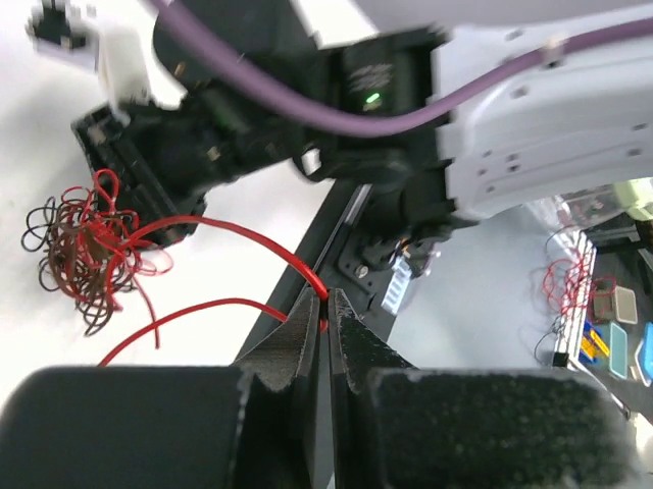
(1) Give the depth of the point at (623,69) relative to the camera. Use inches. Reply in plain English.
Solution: The camera is separated from the point at (623,69) by 8.0 in.
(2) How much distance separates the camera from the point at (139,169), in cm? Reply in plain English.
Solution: The point at (139,169) is at a depth of 25.4 cm.
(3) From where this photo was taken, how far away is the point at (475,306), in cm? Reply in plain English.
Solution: The point at (475,306) is at a depth of 63.4 cm.
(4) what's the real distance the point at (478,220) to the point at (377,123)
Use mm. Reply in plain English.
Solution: The point at (478,220) and the point at (377,123) are 236 mm apart.
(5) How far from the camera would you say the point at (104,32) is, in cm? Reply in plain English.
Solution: The estimated depth of the point at (104,32) from the camera is 22.5 cm.
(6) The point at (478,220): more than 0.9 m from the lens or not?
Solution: No
